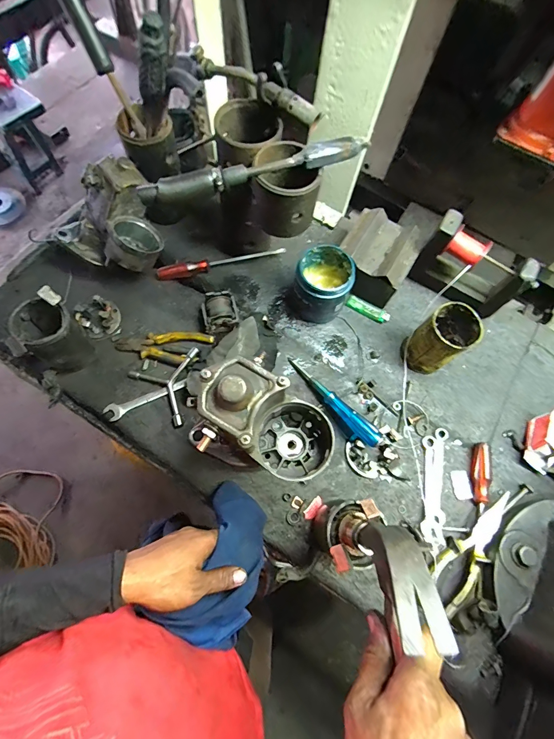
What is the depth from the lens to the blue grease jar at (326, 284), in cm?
58.8
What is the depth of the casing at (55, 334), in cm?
52.5
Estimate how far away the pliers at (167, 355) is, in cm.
59.3
